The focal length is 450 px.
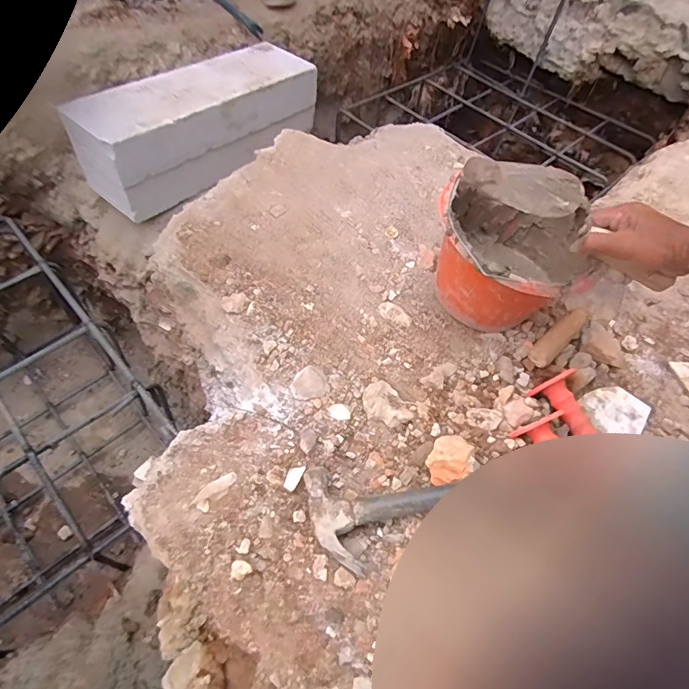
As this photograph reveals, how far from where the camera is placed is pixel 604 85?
5.091ft

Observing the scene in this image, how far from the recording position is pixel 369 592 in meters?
0.480

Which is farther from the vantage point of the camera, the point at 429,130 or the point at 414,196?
the point at 429,130

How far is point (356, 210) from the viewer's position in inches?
32.23

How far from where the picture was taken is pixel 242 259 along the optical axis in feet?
2.382

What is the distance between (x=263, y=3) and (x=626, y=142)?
1.321 m

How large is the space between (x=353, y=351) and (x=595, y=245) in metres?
0.336

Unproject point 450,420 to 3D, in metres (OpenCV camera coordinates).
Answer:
(0.142, 0.102, 0.603)

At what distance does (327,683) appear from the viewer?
0.432m

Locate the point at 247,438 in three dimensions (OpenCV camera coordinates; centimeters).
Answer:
(-12.4, 12.0, 57.0)

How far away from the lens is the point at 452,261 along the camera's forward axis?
2.049ft

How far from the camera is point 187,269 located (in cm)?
70.6

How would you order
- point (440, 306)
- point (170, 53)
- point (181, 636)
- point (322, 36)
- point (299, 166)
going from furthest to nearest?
point (322, 36) > point (170, 53) > point (299, 166) > point (440, 306) > point (181, 636)

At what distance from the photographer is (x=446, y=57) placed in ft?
5.638

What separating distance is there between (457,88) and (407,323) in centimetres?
153.7

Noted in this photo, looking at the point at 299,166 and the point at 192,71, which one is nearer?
the point at 299,166

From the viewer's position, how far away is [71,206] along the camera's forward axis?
1102 mm

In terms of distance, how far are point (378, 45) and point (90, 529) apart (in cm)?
170.6

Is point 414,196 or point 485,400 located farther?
point 414,196

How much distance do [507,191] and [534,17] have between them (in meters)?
1.444

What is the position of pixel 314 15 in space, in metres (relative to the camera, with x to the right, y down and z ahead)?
(-0.089, -0.982, 1.337)

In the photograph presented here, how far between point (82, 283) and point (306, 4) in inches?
40.80

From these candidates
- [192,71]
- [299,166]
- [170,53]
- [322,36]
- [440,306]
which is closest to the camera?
[440,306]
